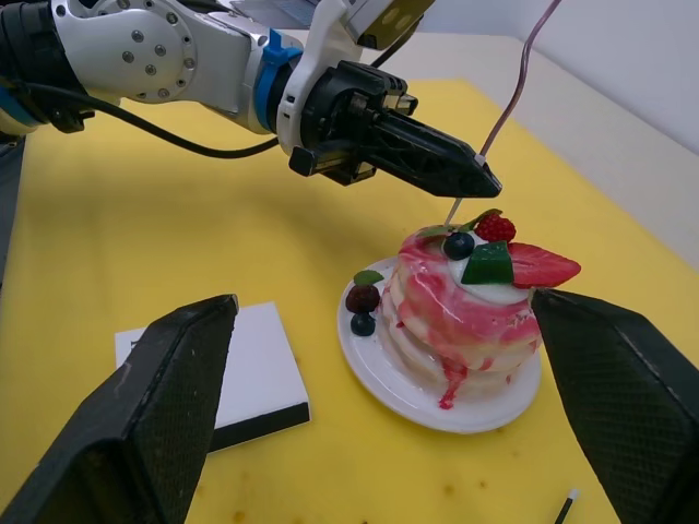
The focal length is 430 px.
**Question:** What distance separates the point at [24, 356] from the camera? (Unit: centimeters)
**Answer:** 20.9 centimeters

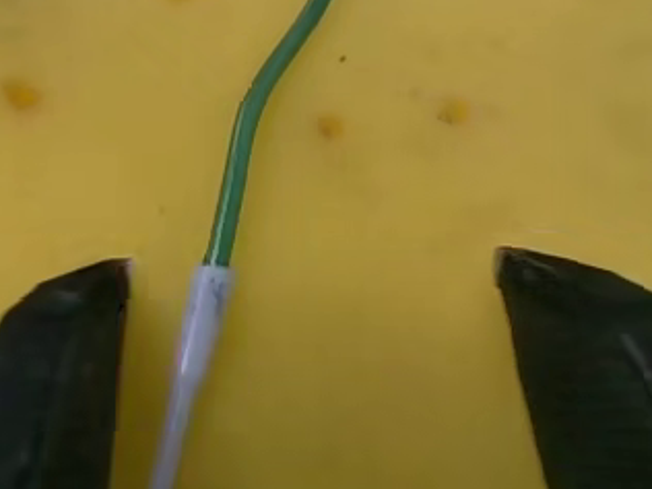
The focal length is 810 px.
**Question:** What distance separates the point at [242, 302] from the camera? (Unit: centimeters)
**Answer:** 10.3 centimeters

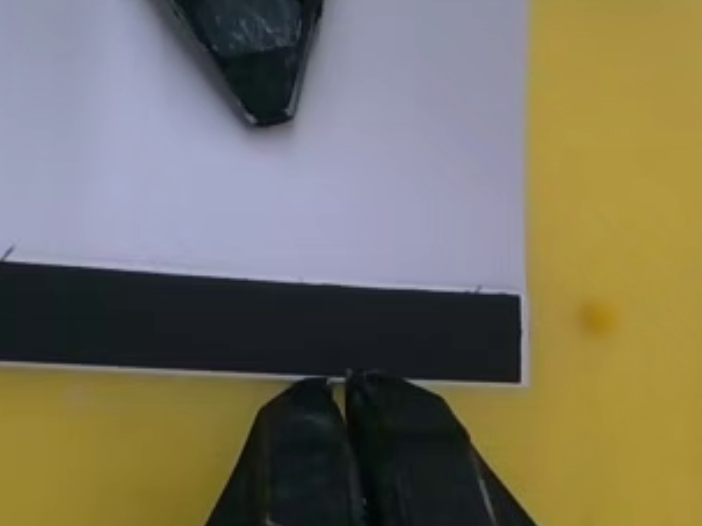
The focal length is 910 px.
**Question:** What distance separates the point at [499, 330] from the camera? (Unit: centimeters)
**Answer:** 11.1 centimeters

